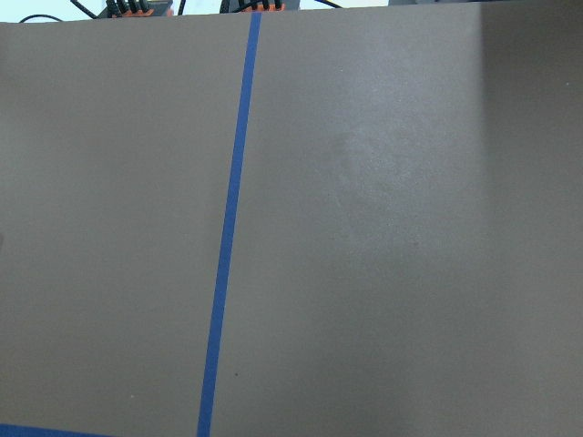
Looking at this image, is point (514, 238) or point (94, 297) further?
point (94, 297)

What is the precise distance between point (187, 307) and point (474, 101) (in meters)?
0.303

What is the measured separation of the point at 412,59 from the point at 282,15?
0.136 meters

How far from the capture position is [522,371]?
30.2cm

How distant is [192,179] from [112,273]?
0.107 meters

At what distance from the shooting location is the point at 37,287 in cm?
37.0

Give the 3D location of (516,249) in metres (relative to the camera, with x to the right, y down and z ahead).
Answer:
(0.175, 0.026, 0.327)

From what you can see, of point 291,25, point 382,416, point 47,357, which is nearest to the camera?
point 382,416

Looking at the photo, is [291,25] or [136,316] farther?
[291,25]

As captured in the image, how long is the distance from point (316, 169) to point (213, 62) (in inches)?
6.16

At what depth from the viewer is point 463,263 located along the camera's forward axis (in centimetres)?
32.9

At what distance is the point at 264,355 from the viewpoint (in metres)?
0.328

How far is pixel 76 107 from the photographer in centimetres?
42.1

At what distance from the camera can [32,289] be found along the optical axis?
1.213 ft

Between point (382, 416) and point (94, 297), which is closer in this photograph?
point (382, 416)

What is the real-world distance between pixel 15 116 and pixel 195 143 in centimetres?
19.8

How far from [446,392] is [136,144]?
0.340 metres

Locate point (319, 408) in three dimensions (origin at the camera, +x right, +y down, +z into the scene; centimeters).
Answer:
(2.0, 14.2, 31.2)

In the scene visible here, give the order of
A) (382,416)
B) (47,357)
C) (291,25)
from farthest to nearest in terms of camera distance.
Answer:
1. (291,25)
2. (47,357)
3. (382,416)

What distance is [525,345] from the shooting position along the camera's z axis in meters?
0.307

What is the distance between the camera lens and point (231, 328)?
0.338 metres

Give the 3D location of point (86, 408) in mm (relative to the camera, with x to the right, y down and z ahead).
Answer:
(-163, 153, 334)

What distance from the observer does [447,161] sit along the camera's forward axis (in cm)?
35.5
